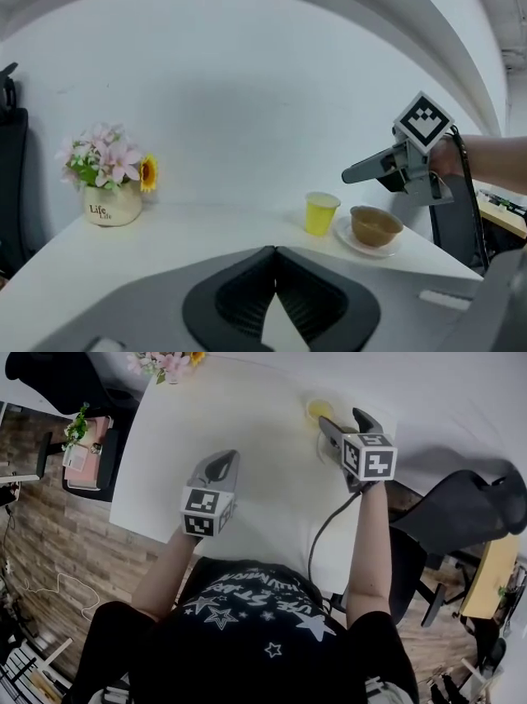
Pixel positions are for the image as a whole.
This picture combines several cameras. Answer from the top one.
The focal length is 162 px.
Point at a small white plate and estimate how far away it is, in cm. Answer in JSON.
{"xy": [343, 236], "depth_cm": 31.1}
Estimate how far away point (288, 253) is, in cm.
9.3
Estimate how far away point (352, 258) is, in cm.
25.9
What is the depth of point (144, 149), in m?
0.322
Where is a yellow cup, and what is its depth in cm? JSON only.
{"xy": [320, 214], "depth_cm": 30.8}
